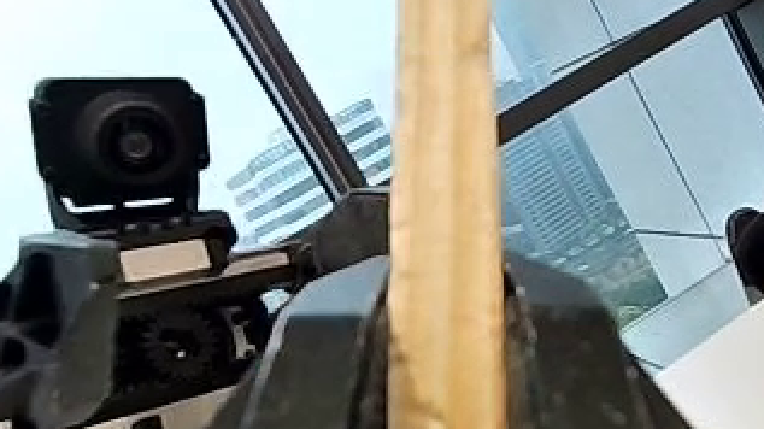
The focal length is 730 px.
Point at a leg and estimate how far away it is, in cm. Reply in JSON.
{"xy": [444, 90], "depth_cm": 8.8}
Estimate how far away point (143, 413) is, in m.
0.177
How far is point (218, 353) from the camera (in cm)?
18.5
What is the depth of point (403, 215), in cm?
8.2
